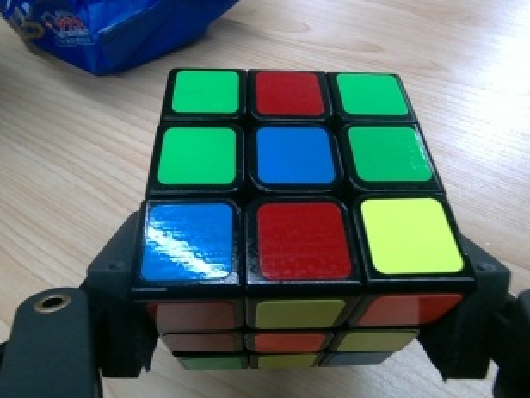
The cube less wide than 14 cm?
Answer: Yes.
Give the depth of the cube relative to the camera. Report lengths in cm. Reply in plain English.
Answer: Depth: 7.6 cm.
